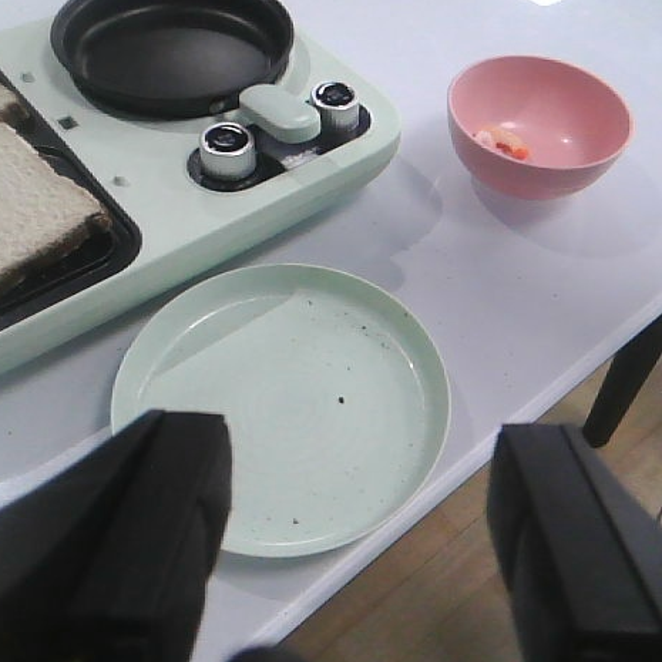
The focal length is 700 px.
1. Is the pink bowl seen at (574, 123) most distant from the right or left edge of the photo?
Left.
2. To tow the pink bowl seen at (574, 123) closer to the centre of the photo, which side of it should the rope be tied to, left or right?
Left.
